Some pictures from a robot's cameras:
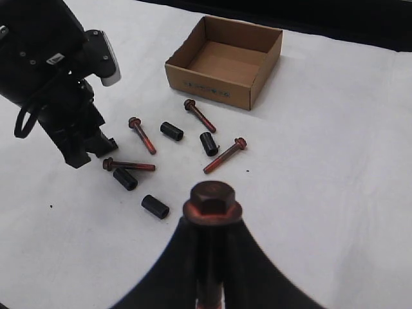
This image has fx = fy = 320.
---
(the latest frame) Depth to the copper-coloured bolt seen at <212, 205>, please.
About 9.4 centimeters.
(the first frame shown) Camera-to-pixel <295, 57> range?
About 54.8 centimeters.
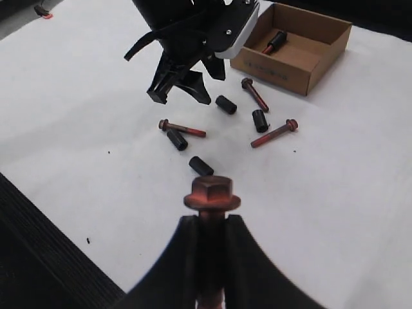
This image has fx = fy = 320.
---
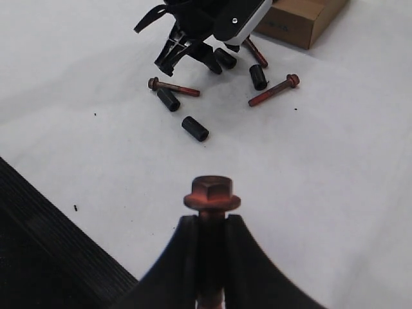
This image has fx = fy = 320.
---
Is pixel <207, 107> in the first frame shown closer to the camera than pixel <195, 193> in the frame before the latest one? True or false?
False.
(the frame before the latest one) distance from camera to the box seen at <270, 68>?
About 50.3 centimeters.
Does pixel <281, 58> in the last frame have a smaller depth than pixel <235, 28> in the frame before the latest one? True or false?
False.
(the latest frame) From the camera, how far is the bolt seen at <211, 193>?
About 10.2 centimeters.
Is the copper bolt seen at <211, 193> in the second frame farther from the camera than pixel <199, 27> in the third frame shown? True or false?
False.
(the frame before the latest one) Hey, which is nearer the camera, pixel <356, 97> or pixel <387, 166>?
Pixel <387, 166>.
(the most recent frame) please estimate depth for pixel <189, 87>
About 44.4 centimeters.
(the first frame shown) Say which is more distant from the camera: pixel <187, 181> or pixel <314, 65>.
Pixel <314, 65>.
